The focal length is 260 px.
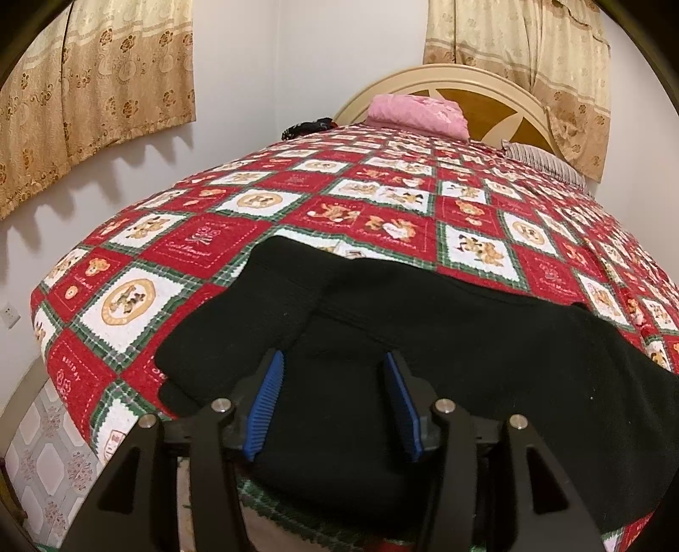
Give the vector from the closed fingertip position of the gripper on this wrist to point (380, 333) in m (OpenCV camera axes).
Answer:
(0.025, -0.012, 0.000)

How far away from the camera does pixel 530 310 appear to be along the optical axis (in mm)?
136

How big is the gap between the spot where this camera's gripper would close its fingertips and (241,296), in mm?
60

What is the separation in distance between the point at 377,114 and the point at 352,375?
4.725 ft

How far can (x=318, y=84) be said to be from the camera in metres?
1.466

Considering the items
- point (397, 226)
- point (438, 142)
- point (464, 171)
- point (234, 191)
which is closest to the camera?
point (397, 226)

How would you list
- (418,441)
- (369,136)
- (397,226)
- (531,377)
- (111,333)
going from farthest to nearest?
1. (369,136)
2. (397,226)
3. (111,333)
4. (531,377)
5. (418,441)

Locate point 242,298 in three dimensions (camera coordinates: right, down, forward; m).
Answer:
(-0.050, 0.005, 0.139)

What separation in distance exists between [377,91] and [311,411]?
1.903 meters

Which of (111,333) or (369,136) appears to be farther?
(369,136)

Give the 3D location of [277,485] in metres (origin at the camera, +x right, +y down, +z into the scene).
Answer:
(-0.020, 0.072, 0.075)

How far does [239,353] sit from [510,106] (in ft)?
6.391

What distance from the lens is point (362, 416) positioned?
0.316 feet

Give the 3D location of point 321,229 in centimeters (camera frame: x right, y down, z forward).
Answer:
(-1.0, -5.7, 24.1)

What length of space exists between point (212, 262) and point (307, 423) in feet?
0.502

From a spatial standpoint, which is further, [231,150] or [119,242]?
[231,150]

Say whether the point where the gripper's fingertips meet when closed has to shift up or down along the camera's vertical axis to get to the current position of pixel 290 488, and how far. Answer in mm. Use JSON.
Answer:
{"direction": "down", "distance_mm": 39}

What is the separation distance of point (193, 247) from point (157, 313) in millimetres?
82

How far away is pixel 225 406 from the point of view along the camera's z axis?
72mm

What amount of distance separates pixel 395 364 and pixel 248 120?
74.23 inches

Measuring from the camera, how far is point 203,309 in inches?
5.19

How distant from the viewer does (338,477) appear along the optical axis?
0.249 feet

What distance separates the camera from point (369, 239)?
0.231m

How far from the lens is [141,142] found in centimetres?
81.9

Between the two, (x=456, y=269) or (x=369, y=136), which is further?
(x=369, y=136)

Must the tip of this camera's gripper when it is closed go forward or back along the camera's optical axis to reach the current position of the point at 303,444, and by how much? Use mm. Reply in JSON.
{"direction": "back", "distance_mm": 46}

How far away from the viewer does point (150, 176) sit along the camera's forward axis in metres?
0.945
